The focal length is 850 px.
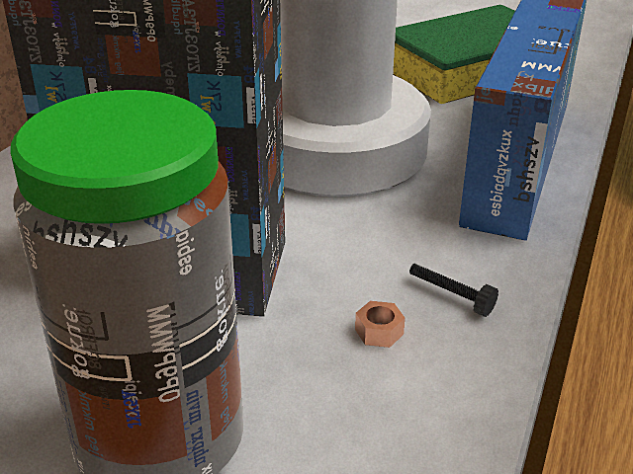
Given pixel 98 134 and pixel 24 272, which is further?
pixel 24 272

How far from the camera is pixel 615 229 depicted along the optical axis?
201.7cm

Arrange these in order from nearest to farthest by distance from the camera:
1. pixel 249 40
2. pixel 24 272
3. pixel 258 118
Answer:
pixel 249 40 < pixel 258 118 < pixel 24 272

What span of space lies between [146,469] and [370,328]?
121mm

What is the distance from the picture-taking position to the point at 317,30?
447 mm

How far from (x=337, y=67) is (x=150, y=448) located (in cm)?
24.5

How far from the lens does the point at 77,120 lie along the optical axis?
10.22 inches

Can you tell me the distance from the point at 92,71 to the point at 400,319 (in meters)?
0.17

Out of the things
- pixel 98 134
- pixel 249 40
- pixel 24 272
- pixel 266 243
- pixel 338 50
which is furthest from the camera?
pixel 338 50

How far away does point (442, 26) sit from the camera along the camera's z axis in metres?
0.61

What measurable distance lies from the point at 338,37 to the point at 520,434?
0.742 ft

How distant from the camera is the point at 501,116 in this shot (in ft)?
1.35

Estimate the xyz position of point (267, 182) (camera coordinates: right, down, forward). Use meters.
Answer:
(-0.022, -0.024, 0.373)

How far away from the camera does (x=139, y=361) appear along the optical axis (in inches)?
10.42

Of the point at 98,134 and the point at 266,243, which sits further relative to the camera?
the point at 266,243

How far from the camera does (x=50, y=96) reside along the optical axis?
341 mm

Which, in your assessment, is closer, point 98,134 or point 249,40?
point 98,134

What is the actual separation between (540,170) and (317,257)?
121 millimetres

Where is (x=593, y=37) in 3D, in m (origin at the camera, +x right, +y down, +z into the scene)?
(0.224, -0.161, 0.682)

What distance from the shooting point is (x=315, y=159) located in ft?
1.52

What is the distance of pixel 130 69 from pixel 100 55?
12mm

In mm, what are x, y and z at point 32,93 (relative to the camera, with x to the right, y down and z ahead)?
(-115, -58, 341)

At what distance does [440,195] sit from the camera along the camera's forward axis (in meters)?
0.48
